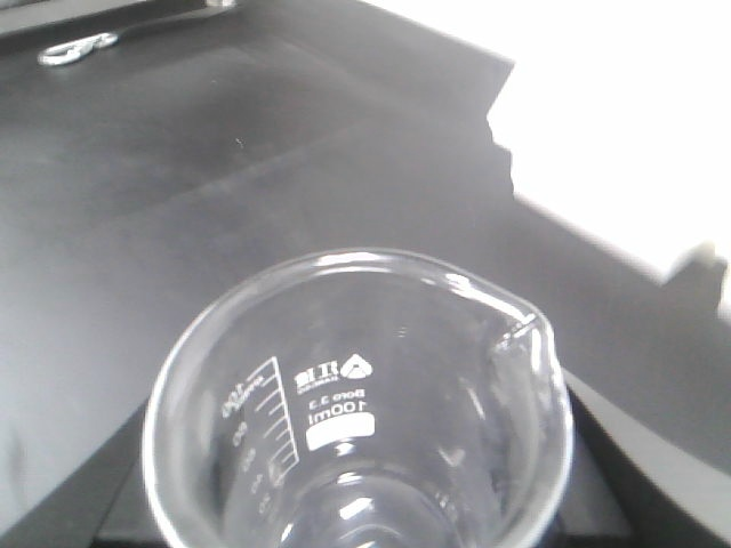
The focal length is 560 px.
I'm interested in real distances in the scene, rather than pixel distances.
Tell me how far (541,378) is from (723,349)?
0.306 m

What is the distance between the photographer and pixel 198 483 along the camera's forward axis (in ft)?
0.280

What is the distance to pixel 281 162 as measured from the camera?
488 mm

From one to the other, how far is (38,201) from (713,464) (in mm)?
478

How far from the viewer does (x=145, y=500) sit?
0.076m

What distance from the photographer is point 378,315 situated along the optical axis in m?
0.113

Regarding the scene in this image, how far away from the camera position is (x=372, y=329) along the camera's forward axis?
0.114 metres

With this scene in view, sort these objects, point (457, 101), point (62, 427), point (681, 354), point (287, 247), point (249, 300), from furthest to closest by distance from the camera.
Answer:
point (457, 101) > point (287, 247) > point (681, 354) > point (62, 427) > point (249, 300)

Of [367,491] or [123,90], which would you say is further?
[123,90]

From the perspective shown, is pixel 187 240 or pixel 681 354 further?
pixel 187 240

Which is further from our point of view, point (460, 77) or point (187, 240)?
point (460, 77)

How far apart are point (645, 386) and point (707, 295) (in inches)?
3.70

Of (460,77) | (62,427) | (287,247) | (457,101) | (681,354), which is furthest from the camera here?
(460,77)

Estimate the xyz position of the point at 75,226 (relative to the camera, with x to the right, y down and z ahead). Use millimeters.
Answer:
(-212, -21, 419)

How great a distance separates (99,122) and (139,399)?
0.333 m

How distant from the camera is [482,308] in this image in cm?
10.5

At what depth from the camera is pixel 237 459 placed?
0.329ft

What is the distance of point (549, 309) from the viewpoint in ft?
1.175

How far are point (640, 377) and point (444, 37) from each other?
52.1 cm

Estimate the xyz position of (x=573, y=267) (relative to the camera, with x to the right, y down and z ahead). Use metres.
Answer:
(0.143, 0.009, 0.387)

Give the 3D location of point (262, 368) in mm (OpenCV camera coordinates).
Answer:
(-19, 21, 105)

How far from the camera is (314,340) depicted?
0.111 m

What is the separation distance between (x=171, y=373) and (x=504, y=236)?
34.8 centimetres
